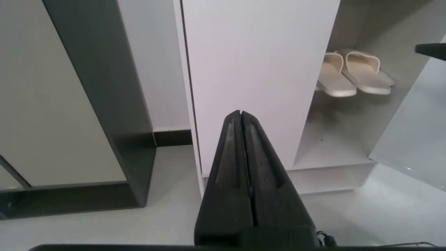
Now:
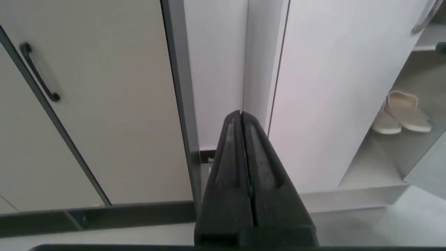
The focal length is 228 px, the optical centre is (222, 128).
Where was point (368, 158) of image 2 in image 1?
[333, 135]
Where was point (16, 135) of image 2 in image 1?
out of view
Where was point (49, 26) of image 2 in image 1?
out of view
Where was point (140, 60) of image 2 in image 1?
out of view
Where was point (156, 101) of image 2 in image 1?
[38, 49]
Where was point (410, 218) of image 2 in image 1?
[381, 202]
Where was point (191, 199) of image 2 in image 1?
[123, 179]
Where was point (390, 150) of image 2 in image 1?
[357, 125]
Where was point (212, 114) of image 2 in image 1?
[160, 89]
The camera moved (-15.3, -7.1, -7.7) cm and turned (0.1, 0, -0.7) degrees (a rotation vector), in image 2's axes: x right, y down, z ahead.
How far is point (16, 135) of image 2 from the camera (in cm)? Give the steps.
In image 1: out of view, so can't triangulate
Depth ≈ 43.6 cm
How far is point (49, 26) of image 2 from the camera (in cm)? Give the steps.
In image 1: out of view, so can't triangulate
Depth ≈ 32.7 cm
